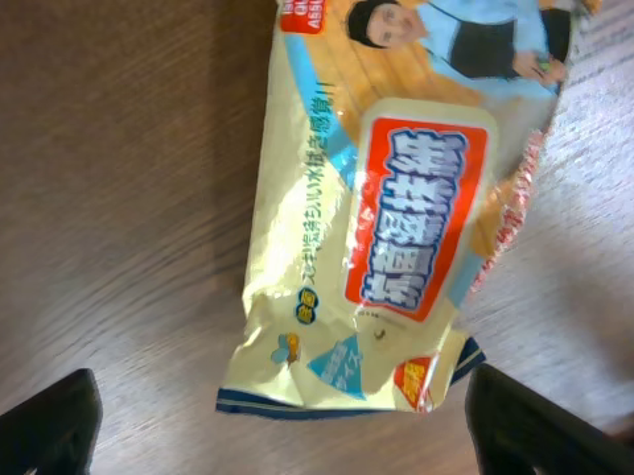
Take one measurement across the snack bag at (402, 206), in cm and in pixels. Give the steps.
Actual span ≈ 10.6 cm
Edges: (257, 184), (520, 225)
Apparent span = √((520 − 257)² + (225 − 184)²) = 266 px
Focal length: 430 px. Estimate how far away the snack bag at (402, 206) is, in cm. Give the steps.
Depth = focal length × actual span ÷ apparent span = 430 × 10.6 ÷ 266 = 17.1 cm
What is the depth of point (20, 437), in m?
0.068
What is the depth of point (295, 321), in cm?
21.7
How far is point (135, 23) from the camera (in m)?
0.169
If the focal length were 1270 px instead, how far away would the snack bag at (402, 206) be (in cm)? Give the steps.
Depth = focal length × actual span ÷ apparent span = 1270 × 10.6 ÷ 266 = 50.6 cm
